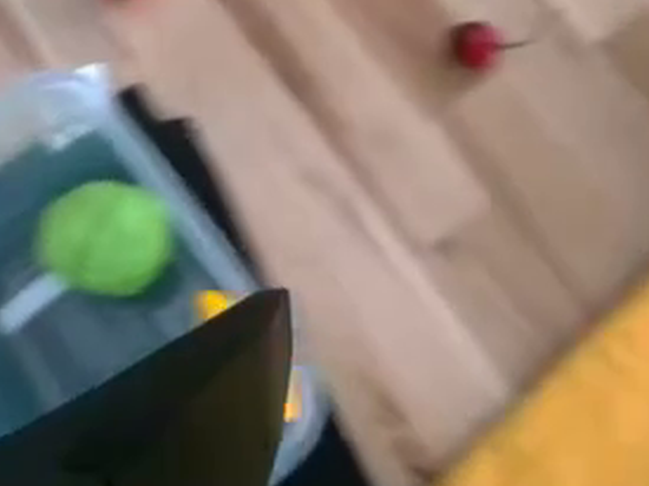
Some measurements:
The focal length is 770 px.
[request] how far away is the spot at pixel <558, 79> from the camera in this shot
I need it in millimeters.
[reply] Around 349 millimeters
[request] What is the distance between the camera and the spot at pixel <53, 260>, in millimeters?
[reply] Around 327 millimeters
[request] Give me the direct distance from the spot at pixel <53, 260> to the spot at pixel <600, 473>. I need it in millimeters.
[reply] Around 237 millimeters
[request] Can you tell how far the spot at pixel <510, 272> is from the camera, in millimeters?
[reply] Around 337 millimeters
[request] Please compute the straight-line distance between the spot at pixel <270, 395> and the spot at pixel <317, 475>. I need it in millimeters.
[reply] Around 240 millimeters
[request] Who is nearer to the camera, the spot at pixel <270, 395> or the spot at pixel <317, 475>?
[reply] The spot at pixel <270, 395>
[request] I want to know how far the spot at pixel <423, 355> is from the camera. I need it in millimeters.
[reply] Around 337 millimeters
